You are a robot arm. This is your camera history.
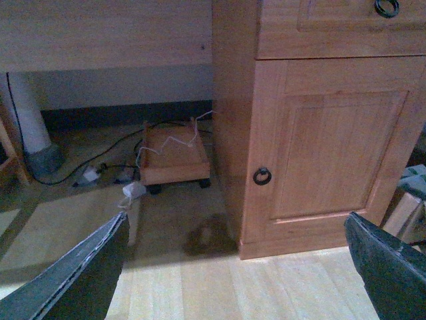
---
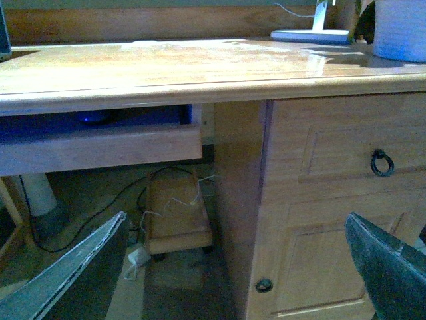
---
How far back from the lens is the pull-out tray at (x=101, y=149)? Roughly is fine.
Somewhere near 13 inches.
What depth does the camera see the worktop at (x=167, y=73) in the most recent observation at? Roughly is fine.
15 inches from the camera.
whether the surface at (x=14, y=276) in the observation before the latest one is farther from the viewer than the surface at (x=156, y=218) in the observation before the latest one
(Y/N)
N
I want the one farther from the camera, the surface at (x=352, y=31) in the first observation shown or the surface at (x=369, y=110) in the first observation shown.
The surface at (x=369, y=110) in the first observation shown, it's more distant.
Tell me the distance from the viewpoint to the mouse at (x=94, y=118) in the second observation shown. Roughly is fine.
Looks like 14 inches.
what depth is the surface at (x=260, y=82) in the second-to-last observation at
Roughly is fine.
I'd estimate 18 inches.
